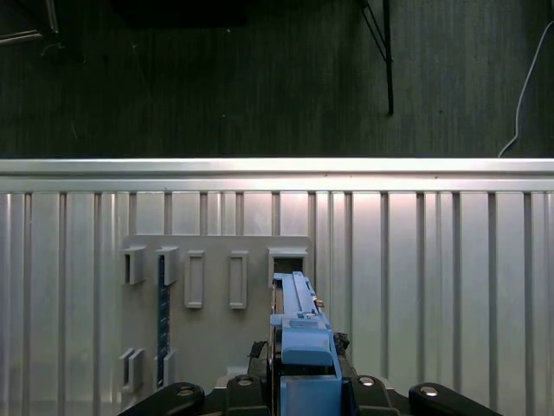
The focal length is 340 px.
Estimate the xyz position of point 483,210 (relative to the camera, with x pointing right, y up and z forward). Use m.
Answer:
(0.227, 0.002, 0.373)

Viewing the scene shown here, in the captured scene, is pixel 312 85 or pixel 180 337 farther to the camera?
pixel 312 85

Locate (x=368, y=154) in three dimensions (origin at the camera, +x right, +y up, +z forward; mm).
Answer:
(317, 199, 1189)

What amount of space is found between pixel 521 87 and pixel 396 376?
4.193 feet

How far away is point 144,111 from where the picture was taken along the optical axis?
3.917 ft

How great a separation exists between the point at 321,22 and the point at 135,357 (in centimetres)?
122.4

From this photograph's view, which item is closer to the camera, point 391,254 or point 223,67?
point 391,254

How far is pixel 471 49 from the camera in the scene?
3.975 ft

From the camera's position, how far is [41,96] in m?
1.201

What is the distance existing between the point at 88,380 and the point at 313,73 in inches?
43.97

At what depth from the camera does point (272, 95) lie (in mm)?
1195

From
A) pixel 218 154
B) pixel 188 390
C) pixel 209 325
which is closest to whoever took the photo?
pixel 188 390

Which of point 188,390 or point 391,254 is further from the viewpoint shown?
point 391,254

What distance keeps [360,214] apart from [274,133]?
0.864 metres

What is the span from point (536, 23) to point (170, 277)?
1.540 meters

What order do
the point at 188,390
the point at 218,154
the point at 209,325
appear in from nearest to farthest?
1. the point at 188,390
2. the point at 209,325
3. the point at 218,154

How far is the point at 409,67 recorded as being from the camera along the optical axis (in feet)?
3.958

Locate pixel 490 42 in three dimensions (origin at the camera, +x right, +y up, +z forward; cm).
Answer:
(76.5, 60.5, 121.3)

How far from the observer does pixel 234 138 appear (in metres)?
1.189

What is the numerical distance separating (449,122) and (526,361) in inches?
39.89

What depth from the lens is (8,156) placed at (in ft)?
3.930

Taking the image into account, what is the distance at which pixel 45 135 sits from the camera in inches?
47.14

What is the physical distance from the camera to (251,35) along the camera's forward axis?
120.2cm
